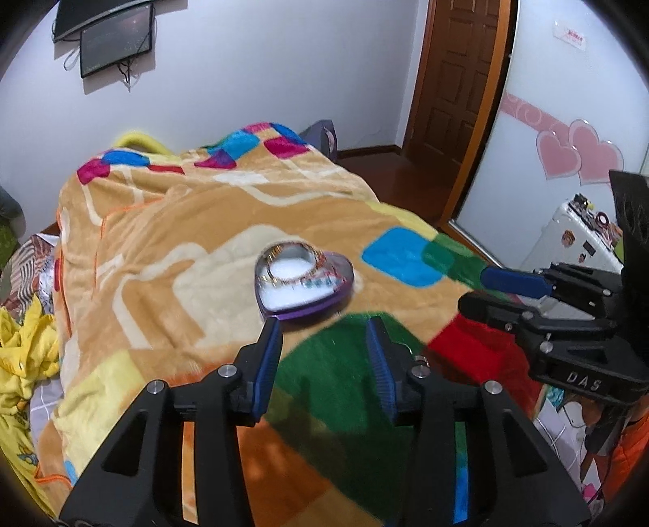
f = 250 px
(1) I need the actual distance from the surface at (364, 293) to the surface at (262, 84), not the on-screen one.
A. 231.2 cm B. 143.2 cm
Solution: B. 143.2 cm
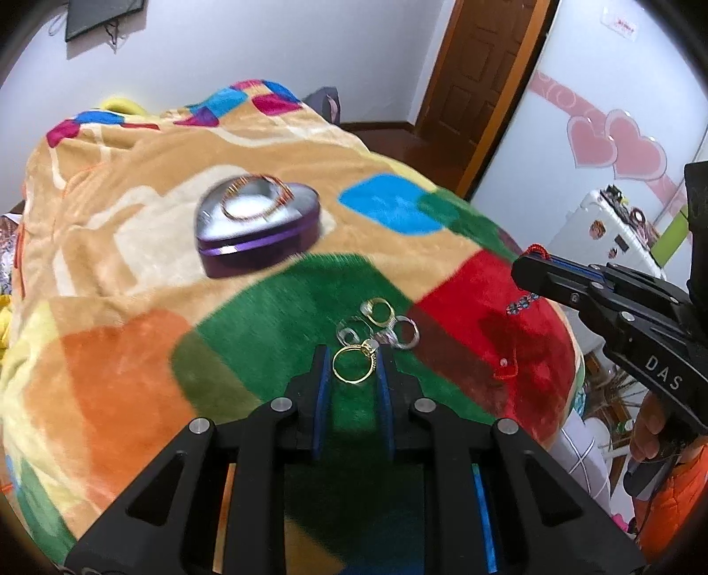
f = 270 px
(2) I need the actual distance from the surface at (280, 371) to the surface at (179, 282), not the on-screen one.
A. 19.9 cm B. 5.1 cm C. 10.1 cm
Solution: C. 10.1 cm
